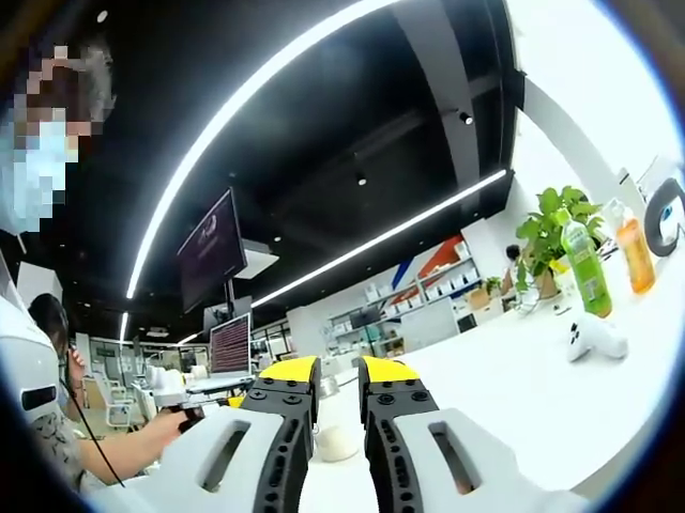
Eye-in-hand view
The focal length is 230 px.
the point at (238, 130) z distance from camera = 182.1 cm.
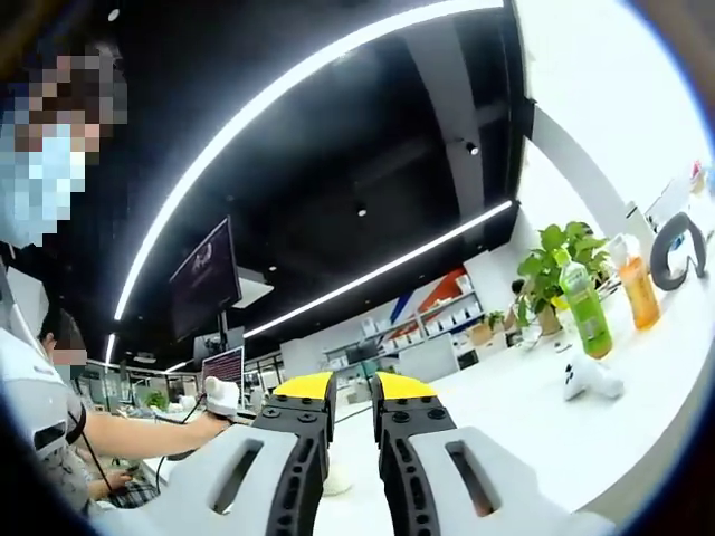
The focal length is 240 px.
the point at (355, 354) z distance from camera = 407.0 cm.
